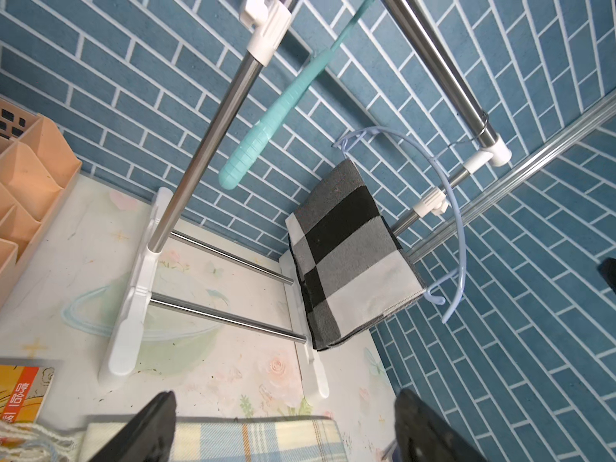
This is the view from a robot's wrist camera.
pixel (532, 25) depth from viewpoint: 56.5 centimetres
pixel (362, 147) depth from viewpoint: 63.3 centimetres
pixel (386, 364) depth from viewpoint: 84.9 centimetres
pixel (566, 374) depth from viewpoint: 57.7 centimetres
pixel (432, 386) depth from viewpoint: 73.6 centimetres
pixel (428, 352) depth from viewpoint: 77.9 centimetres
